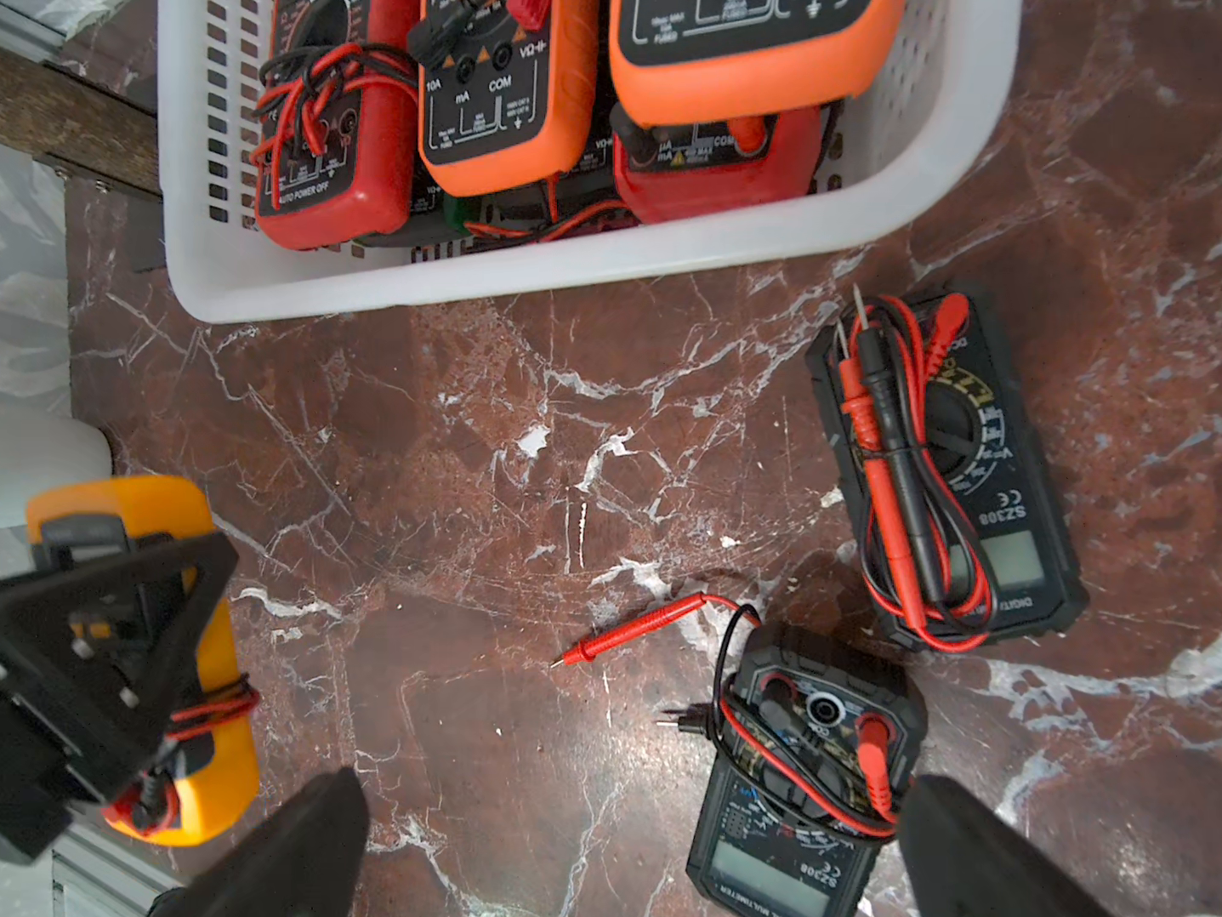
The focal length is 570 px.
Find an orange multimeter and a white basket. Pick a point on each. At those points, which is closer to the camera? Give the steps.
Orange multimeter: at (741, 37), depth ≈ 14.4 cm
White basket: at (218, 257), depth ≈ 28.4 cm
Compare the depths: 14.4 < 28.4
Closer: orange multimeter
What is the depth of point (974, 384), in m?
0.197
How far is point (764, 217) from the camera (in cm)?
15.2
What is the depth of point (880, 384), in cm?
19.0
